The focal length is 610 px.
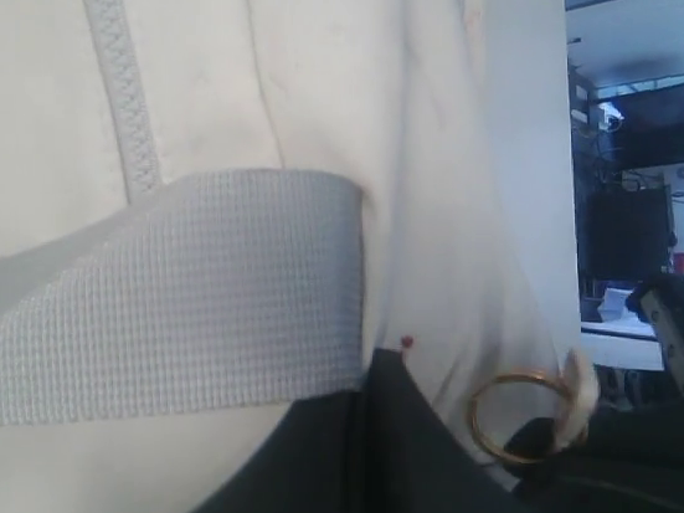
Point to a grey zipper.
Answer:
(123, 80)

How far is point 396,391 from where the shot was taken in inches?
3.86

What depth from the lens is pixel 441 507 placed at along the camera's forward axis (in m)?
0.070

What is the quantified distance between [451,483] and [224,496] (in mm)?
27

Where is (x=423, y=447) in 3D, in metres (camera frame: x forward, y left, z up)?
(0.083, -0.011, -0.025)

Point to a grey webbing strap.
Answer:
[179,291]

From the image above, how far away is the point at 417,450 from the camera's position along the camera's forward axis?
82mm

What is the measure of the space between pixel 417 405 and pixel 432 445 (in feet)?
0.036

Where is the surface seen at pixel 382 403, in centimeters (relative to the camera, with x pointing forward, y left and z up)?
(9.5, -0.6, -2.2)

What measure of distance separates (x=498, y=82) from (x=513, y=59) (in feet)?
0.187

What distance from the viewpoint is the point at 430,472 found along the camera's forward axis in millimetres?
77

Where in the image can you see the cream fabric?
[266, 55]

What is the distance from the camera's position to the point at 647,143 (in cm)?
421.3

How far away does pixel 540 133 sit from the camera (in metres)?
0.713

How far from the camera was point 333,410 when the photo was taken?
9.2cm

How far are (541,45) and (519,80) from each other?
0.102 metres

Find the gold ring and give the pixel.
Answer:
(514, 415)

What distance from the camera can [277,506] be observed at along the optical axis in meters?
0.069
